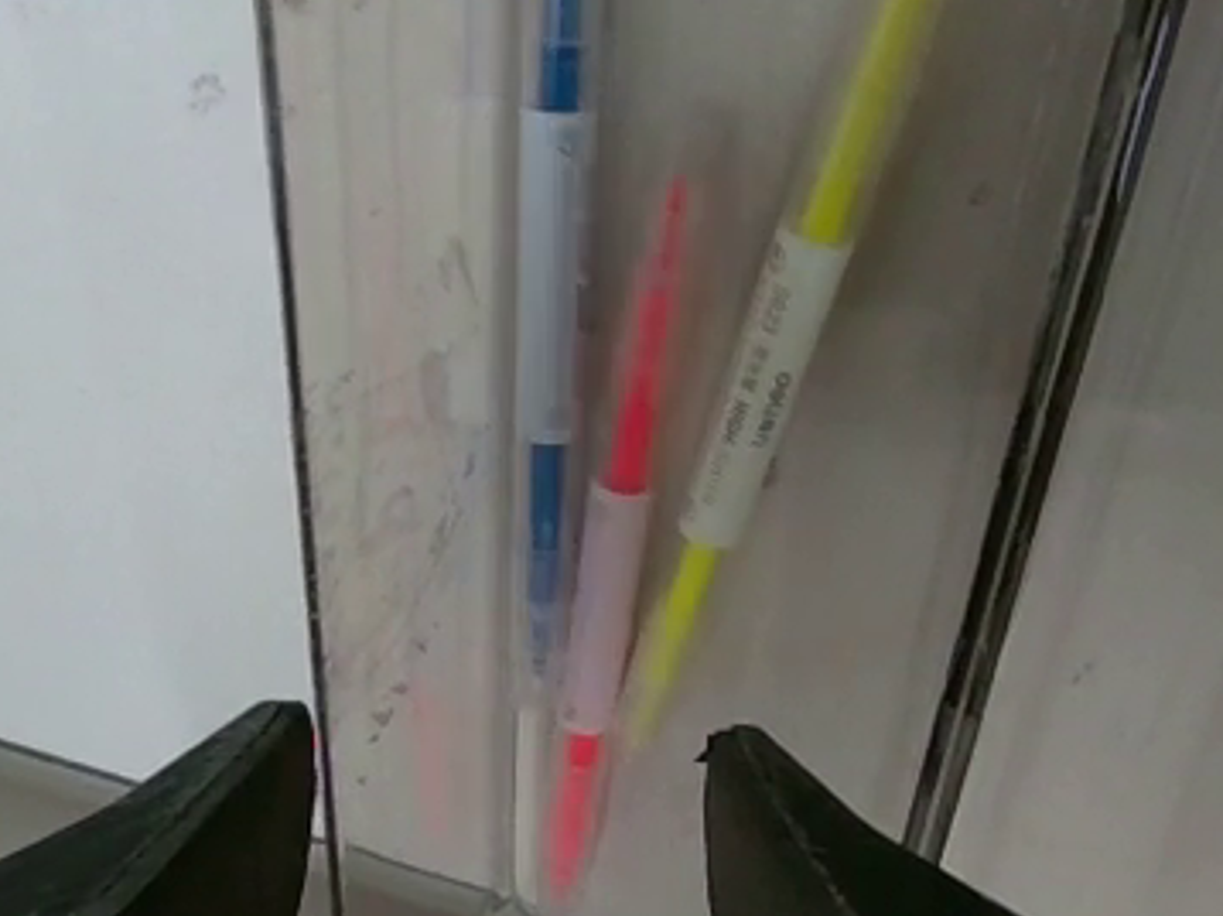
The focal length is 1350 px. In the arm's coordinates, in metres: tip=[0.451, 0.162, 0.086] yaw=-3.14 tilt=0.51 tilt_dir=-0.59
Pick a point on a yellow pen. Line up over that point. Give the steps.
Yellow pen: pixel (797, 292)
Going straight down, the gripper lands at: (706, 482)
Gap right in the image ~ 0.010 m
Gap up in the image ~ 0.030 m
Image right, in the arm's axes = (cos(yaw), sin(yaw)) = (cos(-3.14), sin(-3.14)) = (-1.000, -0.002)
Image up, in the arm's axes = (-sin(yaw), cos(yaw)) = (0.002, -1.000)
Move = gap right * image right + gap up * image up = 0.010 * (-1.000, -0.002) + 0.030 * (0.002, -1.000) = (-0.010, -0.030) m
Target = tip + move = (0.451, 0.162) + (-0.010, -0.030) = (0.441, 0.132) m
Length of the move = sqrt((-0.010)**2 + (-0.030)**2) = 0.032 m
Lined up before the move (within 0.02 m)? 0.032 >= 0.02, so no
